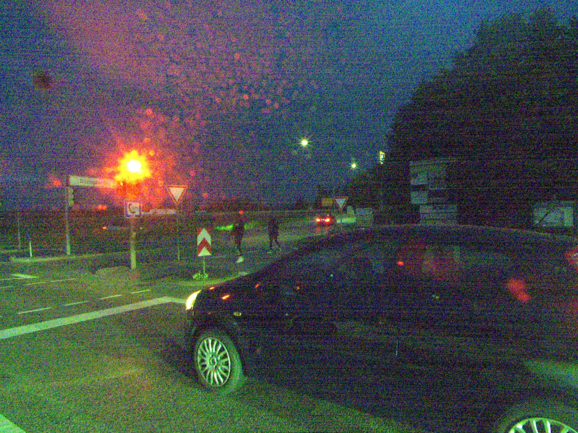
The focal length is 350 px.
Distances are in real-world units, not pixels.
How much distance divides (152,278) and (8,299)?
3.10 meters

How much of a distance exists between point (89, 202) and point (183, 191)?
3.29 metres

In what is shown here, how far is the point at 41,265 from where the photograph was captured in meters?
14.4

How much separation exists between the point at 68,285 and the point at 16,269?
554 centimetres

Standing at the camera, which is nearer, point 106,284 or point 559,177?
point 106,284

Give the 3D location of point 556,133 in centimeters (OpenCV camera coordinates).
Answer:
(1402, -421, 1782)

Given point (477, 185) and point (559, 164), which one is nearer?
point (559, 164)

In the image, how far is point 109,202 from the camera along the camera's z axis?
11989 mm

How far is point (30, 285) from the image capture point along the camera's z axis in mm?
9645

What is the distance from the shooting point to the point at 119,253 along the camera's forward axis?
18647mm

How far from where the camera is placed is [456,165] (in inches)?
795

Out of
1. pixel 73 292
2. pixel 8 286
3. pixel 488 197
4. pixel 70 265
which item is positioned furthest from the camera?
pixel 488 197

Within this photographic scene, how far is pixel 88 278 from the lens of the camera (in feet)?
34.9

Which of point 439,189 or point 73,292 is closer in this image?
point 73,292

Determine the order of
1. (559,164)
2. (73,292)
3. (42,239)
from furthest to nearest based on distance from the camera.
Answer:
(42,239) > (559,164) > (73,292)

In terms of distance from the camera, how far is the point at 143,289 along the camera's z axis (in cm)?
865

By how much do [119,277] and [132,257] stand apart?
6.42 meters

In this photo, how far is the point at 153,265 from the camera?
506 inches

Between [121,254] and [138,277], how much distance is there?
8666 mm

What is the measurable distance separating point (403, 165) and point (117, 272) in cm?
2005

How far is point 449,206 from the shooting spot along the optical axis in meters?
23.7

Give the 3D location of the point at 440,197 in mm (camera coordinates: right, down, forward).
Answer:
(12135, -1482, 27700)

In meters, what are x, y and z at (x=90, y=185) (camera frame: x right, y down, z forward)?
(-10.00, -1.51, 18.67)
